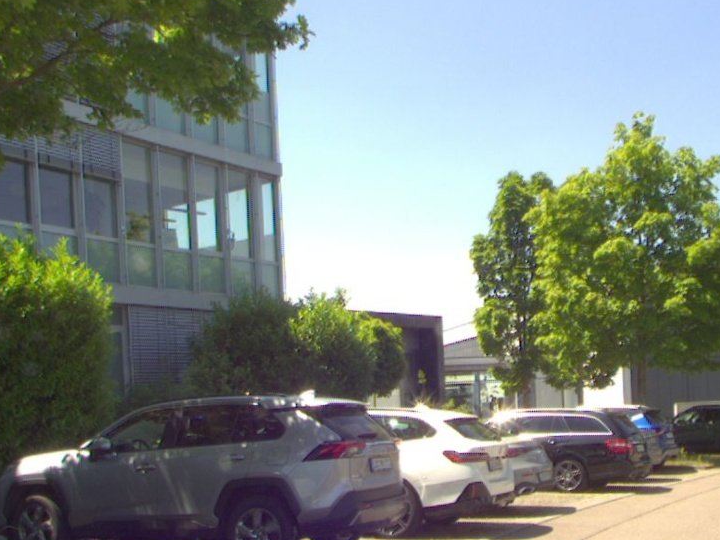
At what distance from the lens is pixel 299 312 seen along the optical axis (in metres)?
21.3

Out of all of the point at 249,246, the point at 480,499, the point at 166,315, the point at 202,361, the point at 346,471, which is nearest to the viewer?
the point at 346,471

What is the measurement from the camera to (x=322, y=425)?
9.27m

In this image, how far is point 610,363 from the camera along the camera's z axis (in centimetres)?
2739

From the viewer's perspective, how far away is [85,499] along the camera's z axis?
990 cm

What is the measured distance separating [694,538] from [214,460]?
19.1 ft

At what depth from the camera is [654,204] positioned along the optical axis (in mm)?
24712

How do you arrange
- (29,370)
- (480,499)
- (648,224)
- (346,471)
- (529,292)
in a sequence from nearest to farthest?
1. (346,471)
2. (480,499)
3. (29,370)
4. (648,224)
5. (529,292)

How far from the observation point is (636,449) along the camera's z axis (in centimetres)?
1734

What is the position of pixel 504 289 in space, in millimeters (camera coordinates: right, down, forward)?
(4565, 608, 31230)

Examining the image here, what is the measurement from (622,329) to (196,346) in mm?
10629

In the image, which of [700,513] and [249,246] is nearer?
[700,513]

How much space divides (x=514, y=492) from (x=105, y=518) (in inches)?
201

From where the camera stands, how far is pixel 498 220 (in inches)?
1207

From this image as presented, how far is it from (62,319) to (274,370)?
21.8ft

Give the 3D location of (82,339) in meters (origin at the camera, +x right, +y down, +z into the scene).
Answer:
(-4.14, 1.01, 14.65)

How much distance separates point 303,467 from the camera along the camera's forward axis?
9.00 m

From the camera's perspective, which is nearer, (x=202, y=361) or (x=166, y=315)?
(x=202, y=361)

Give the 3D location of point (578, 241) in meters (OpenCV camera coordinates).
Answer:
(5.59, -0.67, 25.53)

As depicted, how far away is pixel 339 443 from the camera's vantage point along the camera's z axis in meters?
9.07

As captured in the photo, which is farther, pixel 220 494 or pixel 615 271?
pixel 615 271

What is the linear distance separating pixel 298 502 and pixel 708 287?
59.5 feet

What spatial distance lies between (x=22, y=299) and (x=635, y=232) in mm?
16122
